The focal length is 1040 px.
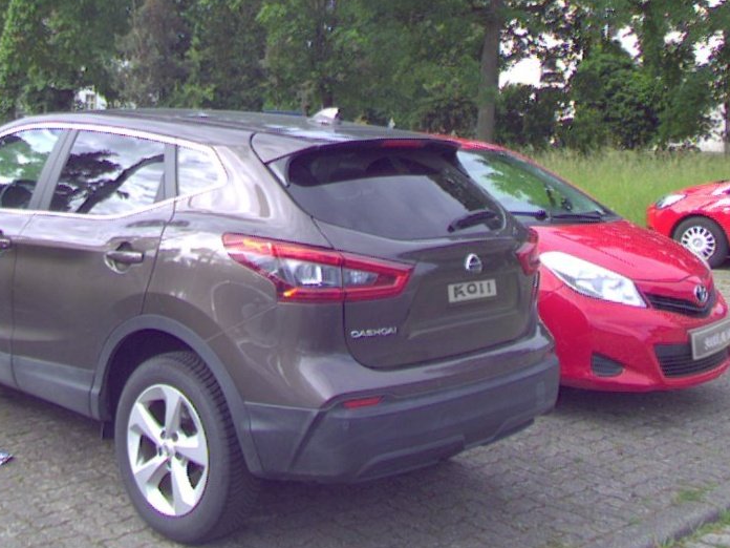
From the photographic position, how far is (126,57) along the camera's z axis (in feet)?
86.2

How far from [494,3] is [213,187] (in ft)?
113

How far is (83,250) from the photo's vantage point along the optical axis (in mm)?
4272

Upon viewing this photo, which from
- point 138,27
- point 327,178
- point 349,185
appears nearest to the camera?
point 349,185

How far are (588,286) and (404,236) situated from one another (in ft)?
8.59

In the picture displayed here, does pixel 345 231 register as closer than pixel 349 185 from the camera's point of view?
Yes

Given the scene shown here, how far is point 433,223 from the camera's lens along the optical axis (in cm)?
404

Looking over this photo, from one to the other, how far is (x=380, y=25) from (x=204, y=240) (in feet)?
105

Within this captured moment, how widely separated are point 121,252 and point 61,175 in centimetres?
73

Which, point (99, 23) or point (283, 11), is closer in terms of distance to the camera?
point (99, 23)

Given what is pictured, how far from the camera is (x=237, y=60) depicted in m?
55.8

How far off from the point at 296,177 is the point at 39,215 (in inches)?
51.6

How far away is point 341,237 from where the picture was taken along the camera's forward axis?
364 centimetres

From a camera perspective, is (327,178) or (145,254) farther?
(327,178)

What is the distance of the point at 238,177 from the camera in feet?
12.9

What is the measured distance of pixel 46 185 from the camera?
458cm

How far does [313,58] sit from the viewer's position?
58934 mm

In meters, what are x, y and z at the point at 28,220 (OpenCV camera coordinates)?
(-1.53, -0.22, 4.59)

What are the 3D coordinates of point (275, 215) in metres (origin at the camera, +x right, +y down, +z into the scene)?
(-0.32, -0.19, 3.72)

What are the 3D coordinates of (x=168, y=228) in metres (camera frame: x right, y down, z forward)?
(-0.76, -0.16, 3.98)

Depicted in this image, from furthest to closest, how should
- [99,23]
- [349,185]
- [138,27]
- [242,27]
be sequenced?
[242,27] > [99,23] > [138,27] > [349,185]

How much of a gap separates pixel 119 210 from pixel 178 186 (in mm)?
287

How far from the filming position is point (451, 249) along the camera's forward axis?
13.3 ft
